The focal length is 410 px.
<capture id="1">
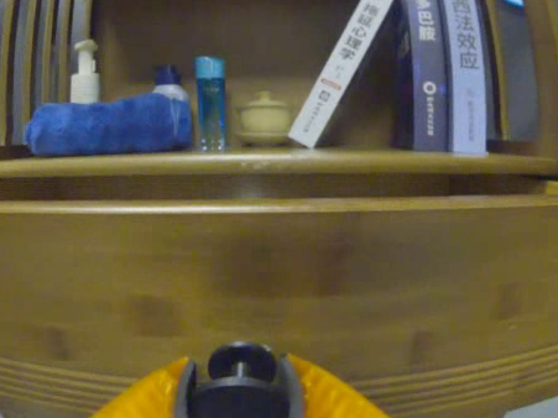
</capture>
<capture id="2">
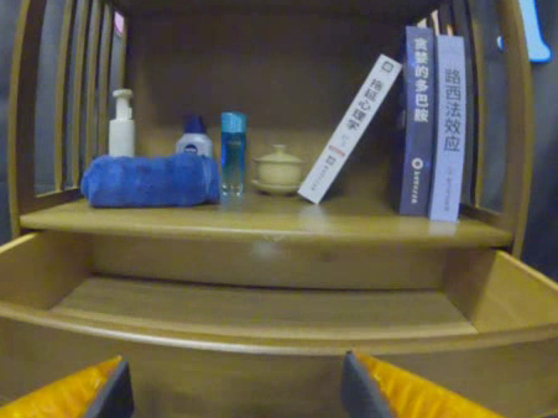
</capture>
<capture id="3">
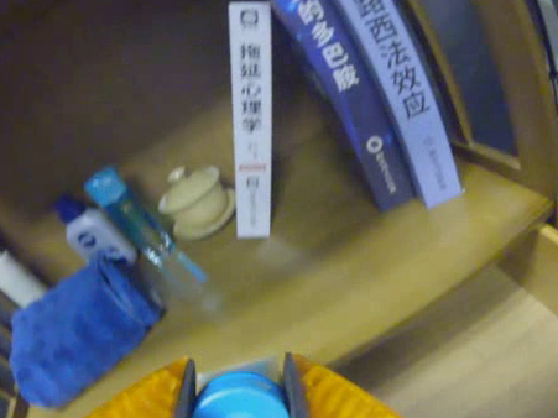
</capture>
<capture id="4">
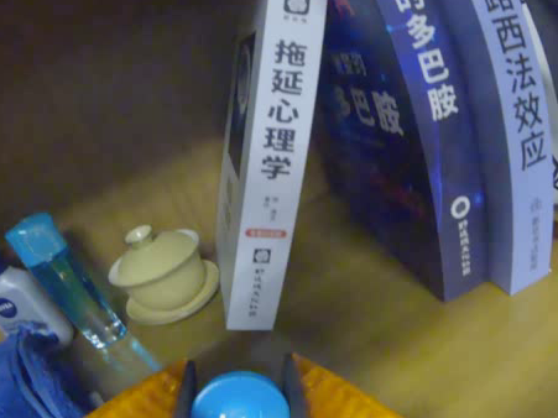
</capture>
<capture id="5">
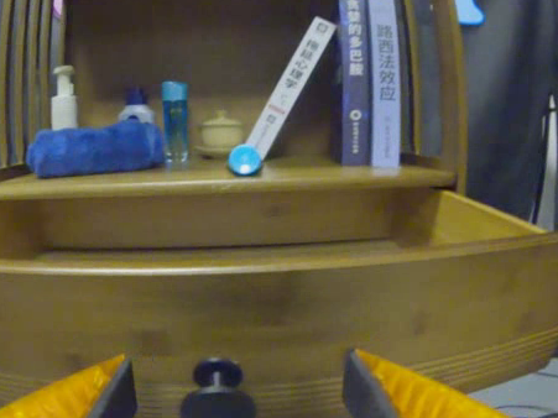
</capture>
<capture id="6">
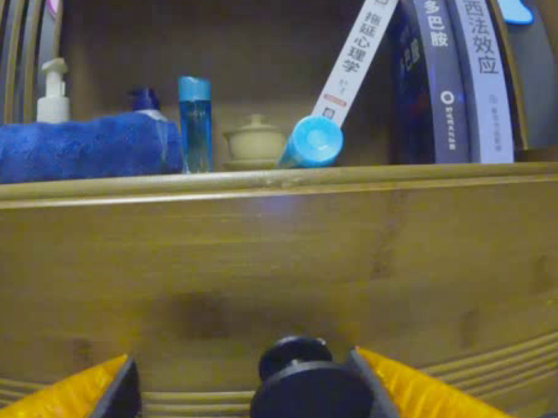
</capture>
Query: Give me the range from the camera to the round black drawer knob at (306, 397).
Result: 0.119 m
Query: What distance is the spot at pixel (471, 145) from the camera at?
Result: 0.334 m
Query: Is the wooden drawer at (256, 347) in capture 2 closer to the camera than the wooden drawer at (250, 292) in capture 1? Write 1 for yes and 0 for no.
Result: 0
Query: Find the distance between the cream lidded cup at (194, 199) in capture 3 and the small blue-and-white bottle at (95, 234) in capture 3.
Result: 0.137 m
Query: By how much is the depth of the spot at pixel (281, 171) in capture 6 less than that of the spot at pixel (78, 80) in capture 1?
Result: 0.269 m
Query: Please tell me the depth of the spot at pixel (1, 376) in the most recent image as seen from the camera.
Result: 0.180 m
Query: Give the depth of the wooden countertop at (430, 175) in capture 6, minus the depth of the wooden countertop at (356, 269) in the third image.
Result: -0.093 m
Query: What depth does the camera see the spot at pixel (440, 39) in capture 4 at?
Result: 0.165 m
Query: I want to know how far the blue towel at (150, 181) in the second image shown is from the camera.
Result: 0.451 m
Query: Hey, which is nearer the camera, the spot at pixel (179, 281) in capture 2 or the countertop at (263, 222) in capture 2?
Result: the countertop at (263, 222) in capture 2
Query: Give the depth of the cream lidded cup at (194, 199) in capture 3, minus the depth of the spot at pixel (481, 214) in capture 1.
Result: 0.261 m
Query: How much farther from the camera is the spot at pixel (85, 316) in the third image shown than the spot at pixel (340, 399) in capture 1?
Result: 0.202 m
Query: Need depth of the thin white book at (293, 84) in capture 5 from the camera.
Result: 0.529 m
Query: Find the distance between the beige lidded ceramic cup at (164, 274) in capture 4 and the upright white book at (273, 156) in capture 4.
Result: 0.132 m
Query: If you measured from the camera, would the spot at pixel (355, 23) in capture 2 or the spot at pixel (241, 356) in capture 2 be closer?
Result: the spot at pixel (241, 356) in capture 2
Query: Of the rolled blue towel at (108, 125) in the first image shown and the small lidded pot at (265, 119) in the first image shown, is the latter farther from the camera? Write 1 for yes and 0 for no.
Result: 1
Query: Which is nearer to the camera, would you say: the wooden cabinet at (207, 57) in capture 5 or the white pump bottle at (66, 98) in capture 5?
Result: the white pump bottle
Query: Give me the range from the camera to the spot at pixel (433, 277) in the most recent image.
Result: 0.213 m
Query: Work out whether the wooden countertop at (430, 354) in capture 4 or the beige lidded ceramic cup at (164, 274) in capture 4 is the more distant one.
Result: the beige lidded ceramic cup
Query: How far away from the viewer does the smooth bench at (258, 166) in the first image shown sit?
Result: 0.270 m
